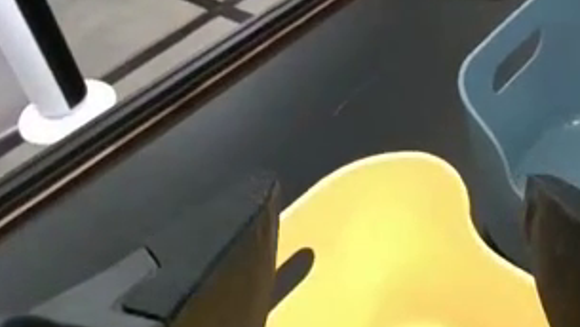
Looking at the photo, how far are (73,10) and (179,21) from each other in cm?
61.3

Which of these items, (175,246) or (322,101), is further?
(322,101)

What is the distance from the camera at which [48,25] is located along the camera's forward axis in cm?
206.9

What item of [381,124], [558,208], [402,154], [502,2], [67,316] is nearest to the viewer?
[67,316]

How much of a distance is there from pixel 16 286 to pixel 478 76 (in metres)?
0.34

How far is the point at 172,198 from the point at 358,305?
209 mm

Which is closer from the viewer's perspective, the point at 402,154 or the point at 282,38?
the point at 402,154

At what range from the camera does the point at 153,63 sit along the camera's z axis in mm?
2604

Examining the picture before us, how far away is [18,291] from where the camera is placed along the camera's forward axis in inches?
17.61

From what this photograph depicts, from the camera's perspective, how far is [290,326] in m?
0.30

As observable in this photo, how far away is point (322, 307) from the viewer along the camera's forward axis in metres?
0.31

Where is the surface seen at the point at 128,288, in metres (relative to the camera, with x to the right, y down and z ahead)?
(-0.017, 0.013, 0.069)

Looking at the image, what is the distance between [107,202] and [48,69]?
177.5cm

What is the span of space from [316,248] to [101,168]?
0.29 metres

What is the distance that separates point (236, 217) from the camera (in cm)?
8.8

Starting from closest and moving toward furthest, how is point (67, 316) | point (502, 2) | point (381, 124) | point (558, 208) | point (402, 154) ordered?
point (67, 316) → point (558, 208) → point (402, 154) → point (381, 124) → point (502, 2)

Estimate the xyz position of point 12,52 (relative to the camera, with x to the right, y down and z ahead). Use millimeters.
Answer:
(-913, -372, 2087)

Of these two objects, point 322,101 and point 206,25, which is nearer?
point 322,101

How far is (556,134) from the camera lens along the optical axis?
447 millimetres

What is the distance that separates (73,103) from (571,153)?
82.11 inches

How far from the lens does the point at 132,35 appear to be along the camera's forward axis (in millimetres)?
2806

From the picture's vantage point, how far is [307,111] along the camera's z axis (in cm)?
54.6

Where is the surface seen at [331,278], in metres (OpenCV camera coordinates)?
(0.021, 0.056, 0.310)
